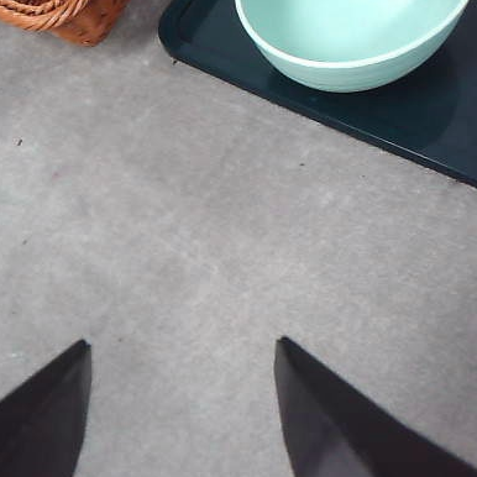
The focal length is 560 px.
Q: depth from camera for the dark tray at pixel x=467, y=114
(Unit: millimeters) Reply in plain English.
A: Looking through the camera, the dark tray at pixel x=467, y=114 is about 297 mm away.
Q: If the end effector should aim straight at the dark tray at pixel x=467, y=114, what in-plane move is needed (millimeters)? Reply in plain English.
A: To point right at the dark tray at pixel x=467, y=114, I need to shift 152 mm right and 19 mm up.
